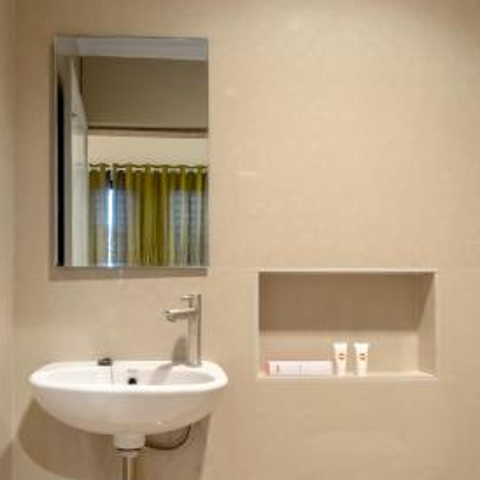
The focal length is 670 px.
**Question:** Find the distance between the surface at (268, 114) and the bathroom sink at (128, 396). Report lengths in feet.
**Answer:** 2.7 feet.

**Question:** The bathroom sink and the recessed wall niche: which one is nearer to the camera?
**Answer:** The bathroom sink.

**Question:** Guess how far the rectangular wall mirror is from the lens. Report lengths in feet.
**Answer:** 5.7 feet.

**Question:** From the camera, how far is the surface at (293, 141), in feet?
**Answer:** 5.8 feet.

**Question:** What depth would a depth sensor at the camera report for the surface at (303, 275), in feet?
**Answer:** 6.0 feet.

